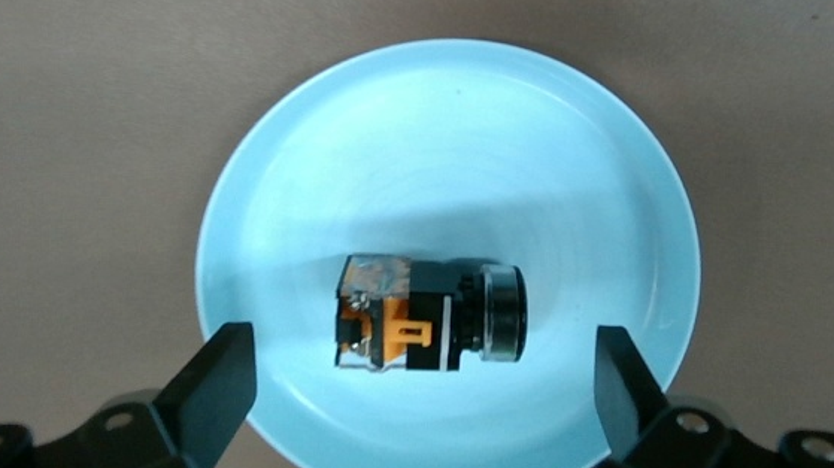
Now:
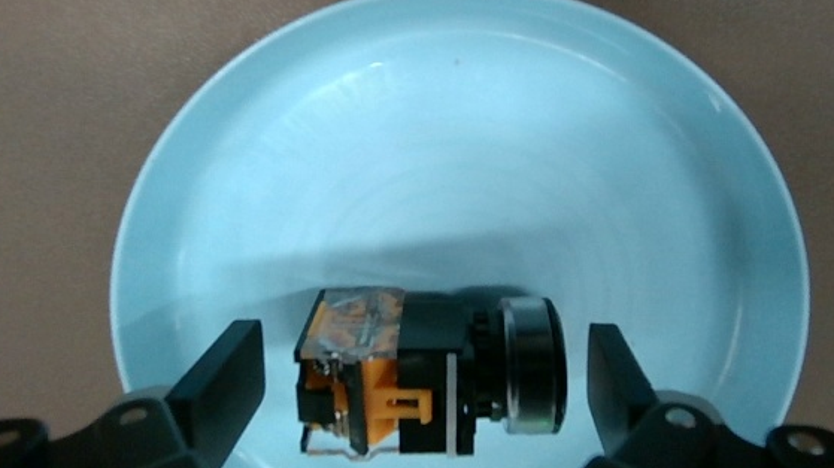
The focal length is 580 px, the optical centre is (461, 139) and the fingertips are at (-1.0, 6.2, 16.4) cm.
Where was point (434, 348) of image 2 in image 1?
[435, 292]
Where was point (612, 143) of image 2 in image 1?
[566, 155]
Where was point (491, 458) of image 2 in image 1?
[471, 375]
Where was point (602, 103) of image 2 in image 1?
[559, 127]
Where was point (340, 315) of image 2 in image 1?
[365, 271]
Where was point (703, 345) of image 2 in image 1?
[628, 308]
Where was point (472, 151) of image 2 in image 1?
[465, 156]
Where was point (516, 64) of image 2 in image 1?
[501, 96]
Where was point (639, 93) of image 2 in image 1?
[587, 120]
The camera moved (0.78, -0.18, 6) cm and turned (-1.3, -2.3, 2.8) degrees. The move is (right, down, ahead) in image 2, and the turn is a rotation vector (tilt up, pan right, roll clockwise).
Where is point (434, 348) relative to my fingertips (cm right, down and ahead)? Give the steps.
In image 1: (435, 292)
Lens distortion: small
With the camera's turn undone = (435, 292) rotated by (1.3, 2.3, -2.8) degrees = (466, 278)
Disparity in y = 278 - 348 = -70 px
Pixels from centre = 278 - 139 = 139 px
Depth = (focal length × move down - pixels from centre × move ahead) / disparity = (580 × (-0.18) - 139 × 6) / (-70) = (-104.4 - 834) / (-70) = -938.4 / (-70) = 13.4 cm
Right of the camera = (x - centre x) × depth / focal length = (434 - 461) × 13.4 / 580 = -0.6 cm
Down from the camera = (y - centre y) × depth / focal length = (348 - 139) × 13.4 / 580 = 4.8 cm
From the fingertips = (right, down, depth) - fingertips = (-0.6, 4.8, 13.4) - (-1.0, 6.2, 16.4) = (0.4, -1.4, -3.0) cm
Is that point where the fingertips would close? maybe
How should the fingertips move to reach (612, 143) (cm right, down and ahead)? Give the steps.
In image 1: (566, 155)
Lens distortion: small
With the camera's turn undone = (566, 155) rotated by (1.3, 2.3, -2.8) degrees = (591, 136)
Disparity in x = 591 - 612 = -21 px
Pixels from centre = 591 - 461 = 130 px
Depth = (focal length × move right - pixels from centre × move ahead) / disparity = (580 × 0.78 - 130 × 6) / (-21) = (452.4 - 780) / (-21) = -327.6 / (-21) = 15.6 cm
Right of the camera = (x - centre x) × depth / focal length = (612 - 461) × 15.6 / 580 = 4.1 cm
Down from the camera = (y - centre y) × depth / focal length = (143 - 139) × 15.6 / 580 = 0.1 cm
From the fingertips = (right, down, depth) - fingertips = (4.1, 0.1, 15.6) - (-1.0, 6.2, 16.4) = (5.1, -6.1, -0.8) cm
Is that point where the fingertips would close? no
